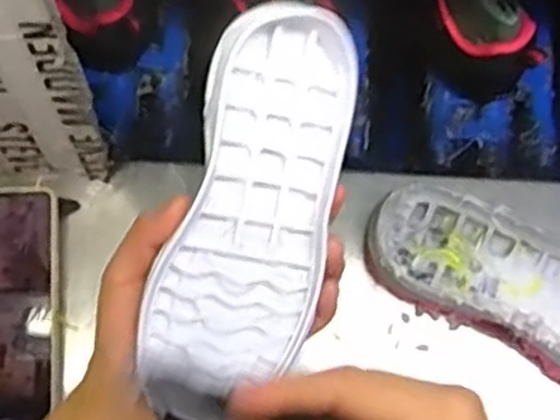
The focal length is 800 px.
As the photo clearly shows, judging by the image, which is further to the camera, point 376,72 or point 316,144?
point 376,72

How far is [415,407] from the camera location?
0.953ft

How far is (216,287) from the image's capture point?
0.388 m

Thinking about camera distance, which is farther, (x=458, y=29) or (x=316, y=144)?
(x=458, y=29)

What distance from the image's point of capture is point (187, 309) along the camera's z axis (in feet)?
1.275

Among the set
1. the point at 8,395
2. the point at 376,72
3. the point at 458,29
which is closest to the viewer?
the point at 8,395

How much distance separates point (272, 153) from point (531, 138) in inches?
11.99

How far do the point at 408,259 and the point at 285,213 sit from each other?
159 mm

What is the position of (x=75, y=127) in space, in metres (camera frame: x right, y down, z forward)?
(-0.126, -0.050, 0.502)

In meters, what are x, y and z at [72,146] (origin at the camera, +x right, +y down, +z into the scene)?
(-0.132, -0.040, 0.518)

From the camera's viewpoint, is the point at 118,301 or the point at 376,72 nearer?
the point at 118,301

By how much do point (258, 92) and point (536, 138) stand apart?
0.310m

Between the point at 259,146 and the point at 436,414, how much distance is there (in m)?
0.155

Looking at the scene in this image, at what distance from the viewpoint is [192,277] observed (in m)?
0.386

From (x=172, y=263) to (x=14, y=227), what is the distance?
193 mm

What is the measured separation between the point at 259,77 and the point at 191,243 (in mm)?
84

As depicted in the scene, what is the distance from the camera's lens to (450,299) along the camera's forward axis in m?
0.502

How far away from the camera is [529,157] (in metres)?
0.617

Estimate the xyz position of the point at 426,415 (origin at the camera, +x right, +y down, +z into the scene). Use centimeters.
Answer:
(5.4, 7.5, 28.8)

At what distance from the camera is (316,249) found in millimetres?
386

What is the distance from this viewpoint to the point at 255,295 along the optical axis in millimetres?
389

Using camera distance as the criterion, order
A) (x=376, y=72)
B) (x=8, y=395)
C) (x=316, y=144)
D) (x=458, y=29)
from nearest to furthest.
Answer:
(x=316, y=144) → (x=8, y=395) → (x=458, y=29) → (x=376, y=72)

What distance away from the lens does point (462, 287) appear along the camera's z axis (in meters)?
0.522
